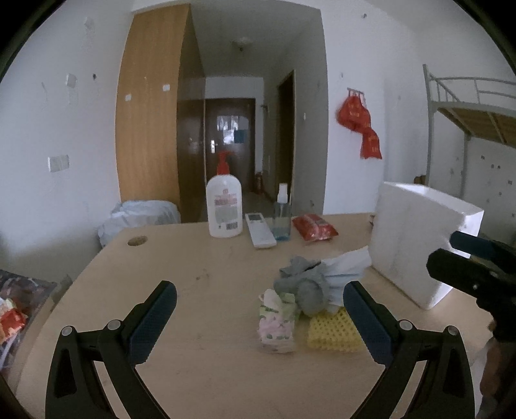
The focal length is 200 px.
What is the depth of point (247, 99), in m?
3.375
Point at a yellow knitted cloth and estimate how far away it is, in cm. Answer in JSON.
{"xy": [332, 330], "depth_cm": 18.9}
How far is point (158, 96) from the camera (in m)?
1.190
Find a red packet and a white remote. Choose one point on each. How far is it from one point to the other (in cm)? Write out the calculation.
Red packet: pixel (314, 227), depth ≈ 42.5 cm
White remote: pixel (260, 229), depth ≈ 45.4 cm
Gap in the image plane ≈ 12.1 cm
Depth gap = 45.4 − 42.5 = 2.9 cm
Straight-line distance = √(gap in the image plane² + depth gap²) = √(12.1² + 2.9²) = 12.4 cm
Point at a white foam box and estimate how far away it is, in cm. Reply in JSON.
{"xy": [416, 238], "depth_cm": 22.6}
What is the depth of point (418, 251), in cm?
22.4
